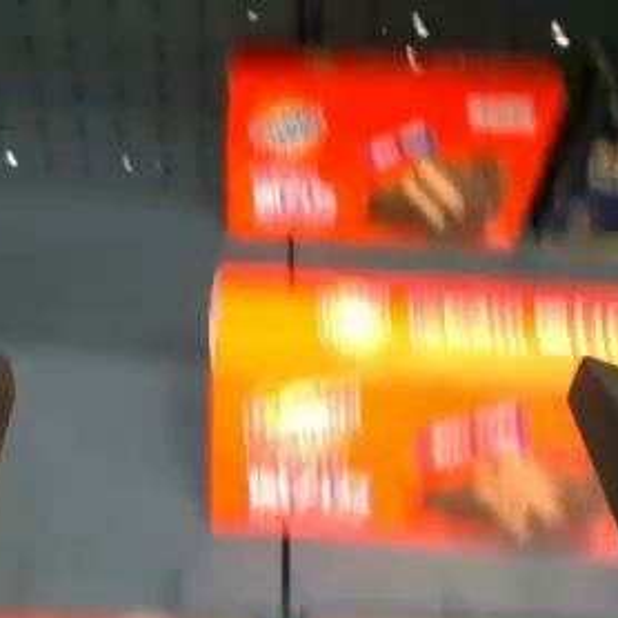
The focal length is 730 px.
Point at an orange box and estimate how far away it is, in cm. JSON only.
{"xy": [390, 143], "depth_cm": 41.1}
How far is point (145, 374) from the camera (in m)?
0.36
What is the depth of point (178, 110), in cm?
43.7
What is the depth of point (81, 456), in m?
0.33
